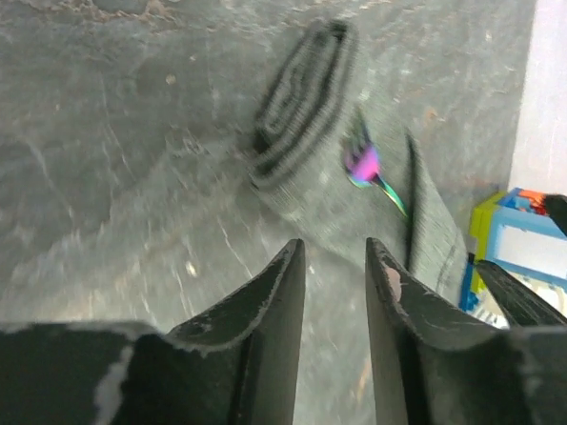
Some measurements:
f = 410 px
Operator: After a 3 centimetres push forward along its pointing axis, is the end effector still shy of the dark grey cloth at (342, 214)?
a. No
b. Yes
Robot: b
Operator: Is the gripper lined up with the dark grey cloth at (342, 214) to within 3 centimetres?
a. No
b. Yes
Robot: a
